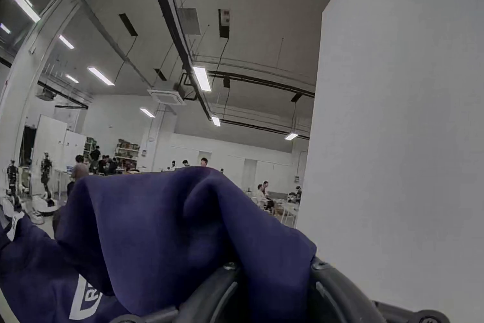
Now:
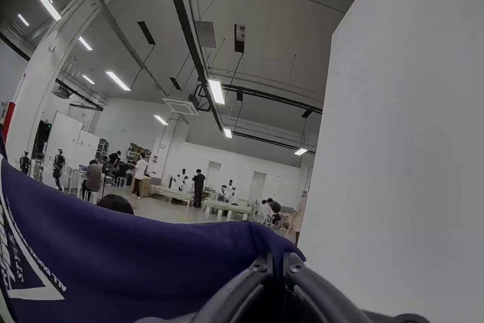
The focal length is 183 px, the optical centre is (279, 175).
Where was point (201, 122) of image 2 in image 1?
[188, 112]
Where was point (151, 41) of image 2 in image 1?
[133, 33]
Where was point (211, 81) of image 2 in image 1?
[196, 68]
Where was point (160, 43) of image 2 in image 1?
[142, 34]
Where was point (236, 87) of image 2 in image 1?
[223, 73]
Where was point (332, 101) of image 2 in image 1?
[326, 78]
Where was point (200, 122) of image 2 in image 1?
[187, 112]
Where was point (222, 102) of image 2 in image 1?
[209, 89]
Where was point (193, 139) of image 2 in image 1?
[181, 130]
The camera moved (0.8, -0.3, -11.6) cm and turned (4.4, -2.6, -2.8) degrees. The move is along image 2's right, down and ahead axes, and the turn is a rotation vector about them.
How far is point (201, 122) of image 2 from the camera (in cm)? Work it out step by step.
In image 1: (188, 112)
Lens distortion: too large to triangulate
Depth ≈ 810.4 cm
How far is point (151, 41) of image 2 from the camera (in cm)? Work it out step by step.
In image 1: (133, 33)
Lens distortion: too large to triangulate
Depth ≈ 397.6 cm
